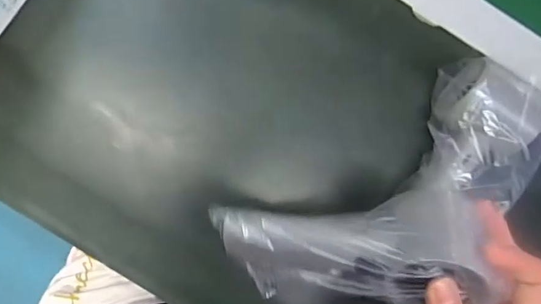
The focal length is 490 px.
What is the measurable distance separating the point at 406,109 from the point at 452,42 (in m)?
0.070

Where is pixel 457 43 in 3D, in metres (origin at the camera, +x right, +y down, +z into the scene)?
(0.151, -0.088, 0.419)

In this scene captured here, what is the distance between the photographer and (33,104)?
378 millimetres

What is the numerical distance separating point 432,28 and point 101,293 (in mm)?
430

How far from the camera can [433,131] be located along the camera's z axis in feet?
1.230

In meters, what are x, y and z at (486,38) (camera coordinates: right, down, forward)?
(0.179, -0.094, 0.432)

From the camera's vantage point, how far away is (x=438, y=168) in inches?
14.42

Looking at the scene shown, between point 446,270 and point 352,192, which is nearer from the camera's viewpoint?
point 446,270

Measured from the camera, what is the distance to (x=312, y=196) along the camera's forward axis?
0.430 meters

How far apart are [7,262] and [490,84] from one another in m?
1.068

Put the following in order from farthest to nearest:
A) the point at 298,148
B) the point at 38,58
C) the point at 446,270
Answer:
the point at 298,148 → the point at 38,58 → the point at 446,270

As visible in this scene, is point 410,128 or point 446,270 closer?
point 446,270

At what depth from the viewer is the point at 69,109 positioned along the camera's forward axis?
0.392 metres

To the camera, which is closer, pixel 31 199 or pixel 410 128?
pixel 31 199

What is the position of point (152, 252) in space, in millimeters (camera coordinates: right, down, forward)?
(-93, 79, 373)

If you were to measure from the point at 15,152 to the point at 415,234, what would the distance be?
0.976ft

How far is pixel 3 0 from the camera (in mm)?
334

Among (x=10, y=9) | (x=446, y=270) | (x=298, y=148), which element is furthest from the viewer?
(x=298, y=148)

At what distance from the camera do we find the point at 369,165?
41.6 centimetres

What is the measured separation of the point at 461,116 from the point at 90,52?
0.295m

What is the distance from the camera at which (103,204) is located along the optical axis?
376mm

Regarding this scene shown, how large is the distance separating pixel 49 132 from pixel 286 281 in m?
0.225

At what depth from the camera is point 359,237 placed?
0.301 m
